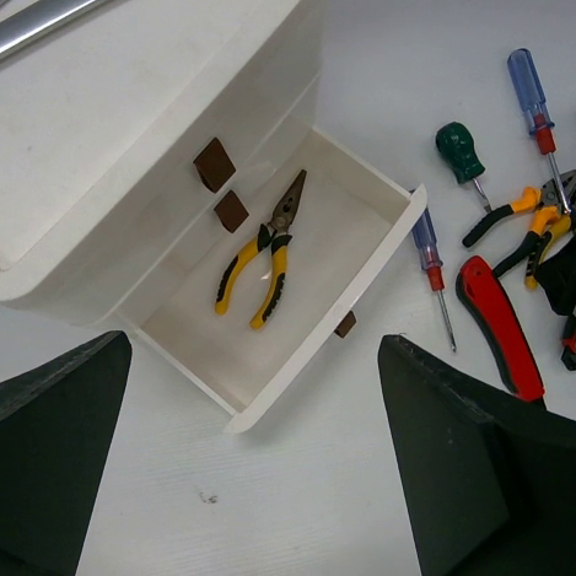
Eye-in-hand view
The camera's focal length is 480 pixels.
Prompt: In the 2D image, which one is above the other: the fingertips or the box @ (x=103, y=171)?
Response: the box @ (x=103, y=171)

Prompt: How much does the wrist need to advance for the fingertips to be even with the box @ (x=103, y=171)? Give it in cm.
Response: around 12.0 centimeters

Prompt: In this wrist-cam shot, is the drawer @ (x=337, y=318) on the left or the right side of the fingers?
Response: right

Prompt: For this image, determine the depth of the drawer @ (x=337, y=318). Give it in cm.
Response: around 39.5 centimeters

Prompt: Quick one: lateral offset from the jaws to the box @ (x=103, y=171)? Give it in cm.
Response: 8.0 centimeters left

